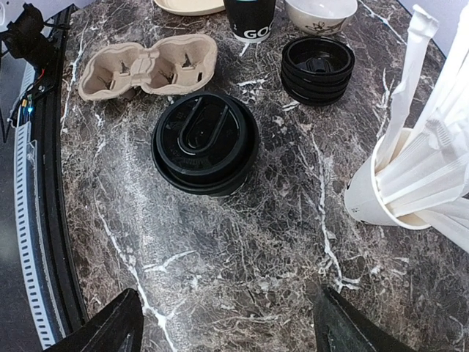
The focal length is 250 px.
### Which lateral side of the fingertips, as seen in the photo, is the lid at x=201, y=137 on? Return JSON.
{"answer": "left"}

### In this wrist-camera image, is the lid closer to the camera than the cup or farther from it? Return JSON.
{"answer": "closer"}

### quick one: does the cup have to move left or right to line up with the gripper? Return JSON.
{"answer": "left"}

